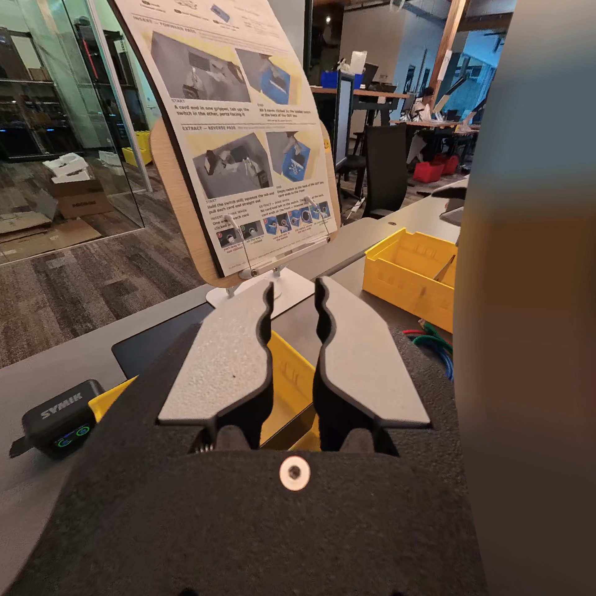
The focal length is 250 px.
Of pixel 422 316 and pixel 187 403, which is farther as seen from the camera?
pixel 422 316

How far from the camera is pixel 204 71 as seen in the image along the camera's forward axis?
1.104ft

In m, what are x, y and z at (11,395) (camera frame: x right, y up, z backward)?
(-0.421, -0.143, -0.367)

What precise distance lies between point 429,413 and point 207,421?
5.7 cm

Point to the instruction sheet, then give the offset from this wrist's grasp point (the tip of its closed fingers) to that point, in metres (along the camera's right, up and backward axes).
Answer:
[244,154], offset (-0.079, 0.208, -0.233)

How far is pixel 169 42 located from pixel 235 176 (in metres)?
0.166

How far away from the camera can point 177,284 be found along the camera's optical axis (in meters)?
1.791

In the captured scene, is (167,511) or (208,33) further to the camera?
(208,33)

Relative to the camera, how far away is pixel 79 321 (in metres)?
1.467

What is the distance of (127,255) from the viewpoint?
2.095 meters

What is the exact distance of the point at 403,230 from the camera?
669 mm

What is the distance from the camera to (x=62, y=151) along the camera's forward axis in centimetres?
416.2

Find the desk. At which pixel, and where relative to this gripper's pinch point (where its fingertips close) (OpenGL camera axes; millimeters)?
(49,380), offset (-386, -137, -245)

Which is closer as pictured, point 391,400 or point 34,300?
point 391,400

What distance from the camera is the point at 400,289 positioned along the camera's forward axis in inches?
21.31

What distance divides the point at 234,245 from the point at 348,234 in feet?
1.897

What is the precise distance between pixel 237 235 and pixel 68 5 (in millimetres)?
4848

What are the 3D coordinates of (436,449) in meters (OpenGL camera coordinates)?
(0.032, -0.035, -0.058)

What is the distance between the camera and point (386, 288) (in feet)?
1.855
